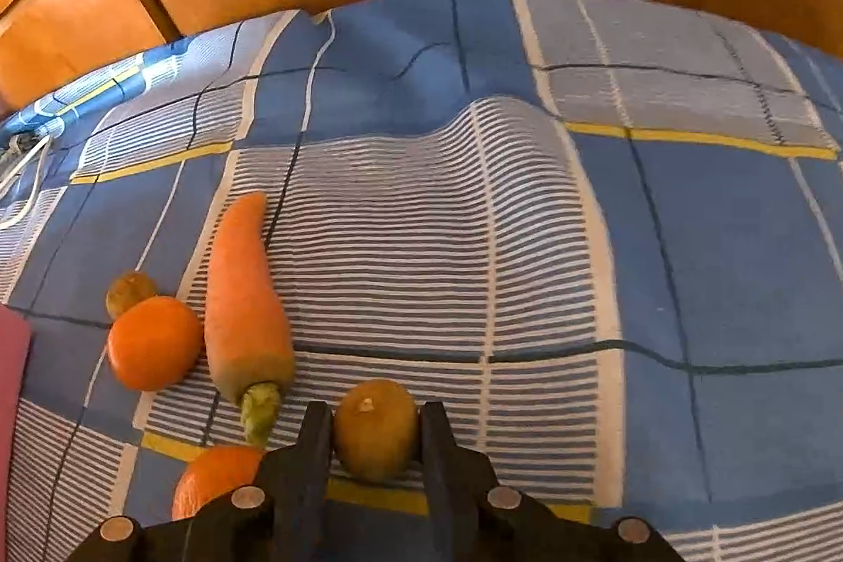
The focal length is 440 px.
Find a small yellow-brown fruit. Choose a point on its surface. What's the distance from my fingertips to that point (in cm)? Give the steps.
Where the fingertips would meet: at (377, 418), depth: about 12.9 cm
Small yellow-brown fruit: at (377, 422), depth: about 10.9 cm
Forward = object depth - fingertip depth = 10.9 - 12.9 = -2.0 cm
Right of the fingertips: about 0.0 cm
Down from the fingertips: about -0.5 cm
Distance = sqrt(forward^2 + right^2 + down^2) = sqrt((-2.0)^2 + 0.0^2 + (-0.5)^2) = 2.1 cm
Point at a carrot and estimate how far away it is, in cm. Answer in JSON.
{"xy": [247, 326], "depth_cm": 13.4}
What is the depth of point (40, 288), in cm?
22.0
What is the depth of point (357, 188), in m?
0.182
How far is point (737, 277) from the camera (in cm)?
11.8
